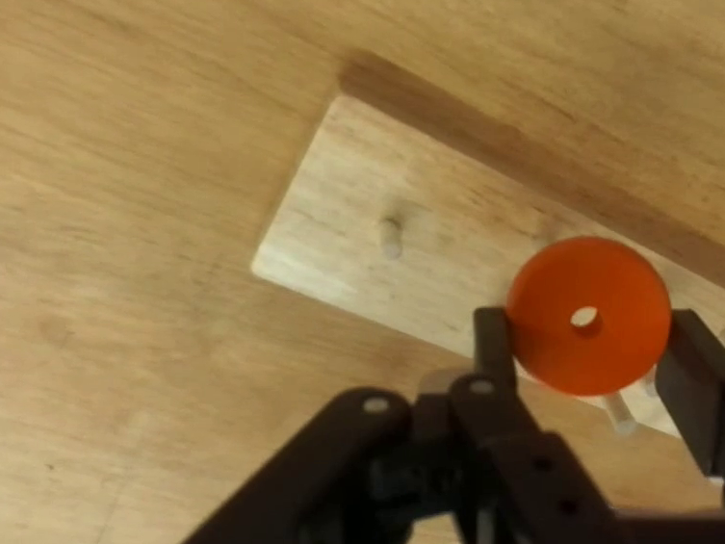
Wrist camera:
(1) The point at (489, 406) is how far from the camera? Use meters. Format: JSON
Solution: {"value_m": 0.118}
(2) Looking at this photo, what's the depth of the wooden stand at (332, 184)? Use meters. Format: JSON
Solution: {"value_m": 0.186}
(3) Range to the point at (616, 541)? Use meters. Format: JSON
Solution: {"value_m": 0.076}
